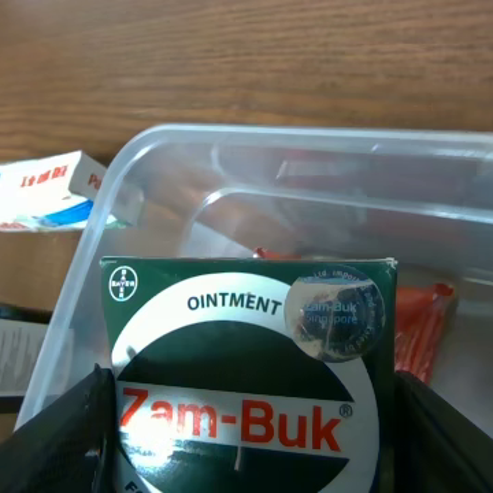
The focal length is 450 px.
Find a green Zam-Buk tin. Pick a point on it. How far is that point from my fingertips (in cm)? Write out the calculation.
Where the fingertips would meet: pixel (252, 407), depth ≈ 9.5 cm
Green Zam-Buk tin: pixel (252, 340), depth ≈ 8.2 cm
Forward = object depth - fingertip depth = 8.2 - 9.5 = -1.3 cm
Right of the fingertips ≈ 0.0 cm
Down from the fingertips ≈ -1.7 cm
Straight-line distance = √(forward² + right² + down²) = √((-1.3)² + 0.0² + (-1.7)²) = 2.1 cm
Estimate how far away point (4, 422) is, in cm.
27.2
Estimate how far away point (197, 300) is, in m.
0.09
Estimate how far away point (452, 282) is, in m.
0.17
